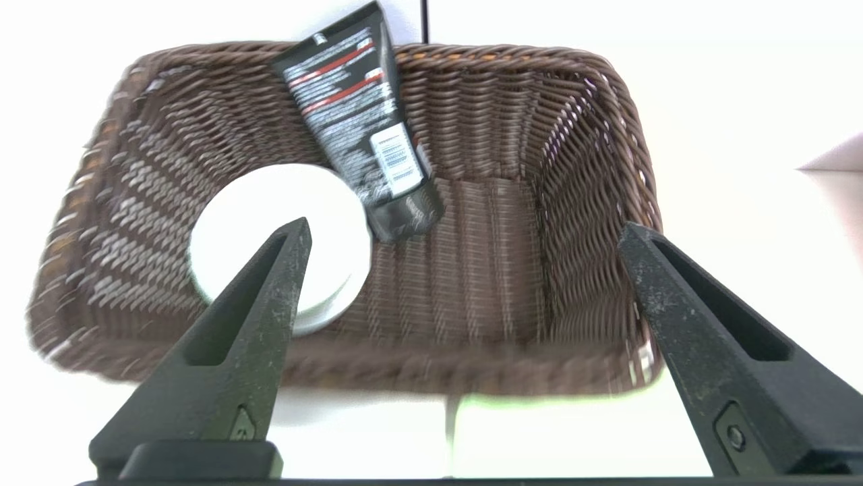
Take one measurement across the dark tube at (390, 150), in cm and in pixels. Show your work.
True span ≈ 13.5 cm
Edges: (322, 29), (432, 225)
Apparent span = √((432 − 322)² + (225 − 29)²) = 225 px
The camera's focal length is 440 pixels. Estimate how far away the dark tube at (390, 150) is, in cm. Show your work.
Depth = focal length × true span ÷ apparent span = 440 × 13.5 ÷ 225 = 26.4 cm
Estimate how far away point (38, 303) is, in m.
0.198
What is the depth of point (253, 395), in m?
0.079
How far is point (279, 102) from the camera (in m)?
0.287
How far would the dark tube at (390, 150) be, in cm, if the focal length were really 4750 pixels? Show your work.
Depth = focal length × true span ÷ apparent span = 4750 × 13.5 ÷ 225 = 285.0 cm
